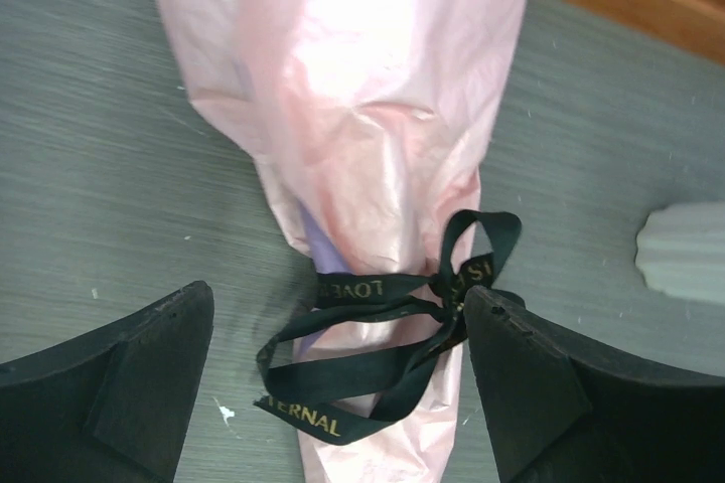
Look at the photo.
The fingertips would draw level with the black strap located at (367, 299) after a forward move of 6cm.
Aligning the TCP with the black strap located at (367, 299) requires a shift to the right.
